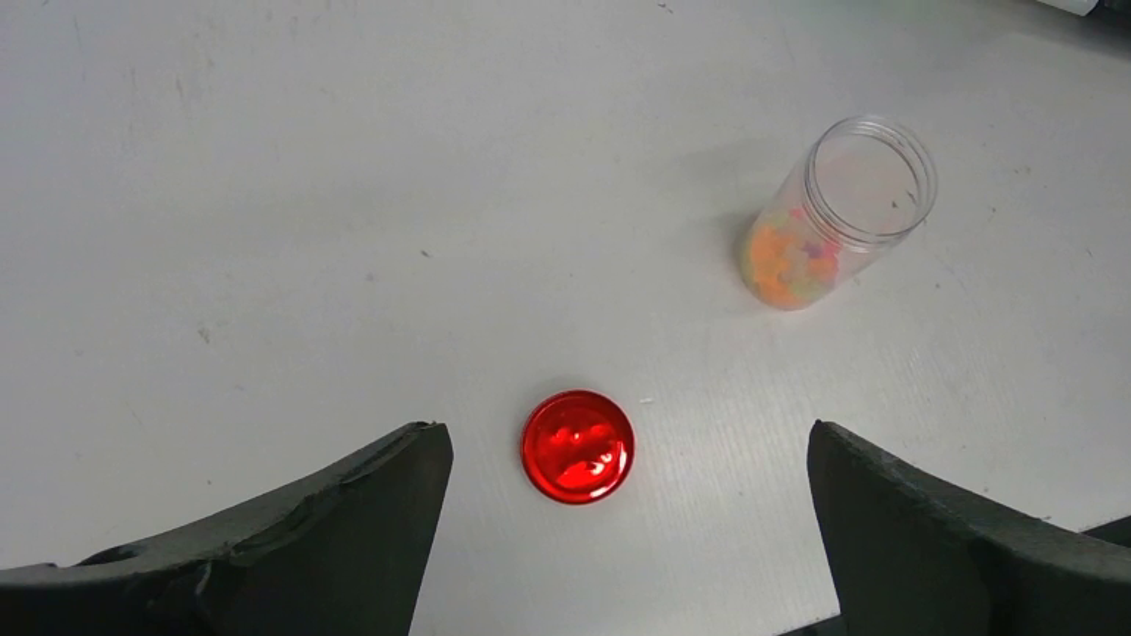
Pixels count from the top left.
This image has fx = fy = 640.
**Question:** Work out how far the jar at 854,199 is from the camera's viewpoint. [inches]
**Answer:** 11.7

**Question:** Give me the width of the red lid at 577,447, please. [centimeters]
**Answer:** 6.4

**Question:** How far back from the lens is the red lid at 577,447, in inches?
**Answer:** 14.4

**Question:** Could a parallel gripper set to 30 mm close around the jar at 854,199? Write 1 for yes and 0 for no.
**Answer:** 0

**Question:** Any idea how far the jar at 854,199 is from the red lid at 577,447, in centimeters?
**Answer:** 19.6

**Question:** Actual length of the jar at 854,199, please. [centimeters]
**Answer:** 12.6

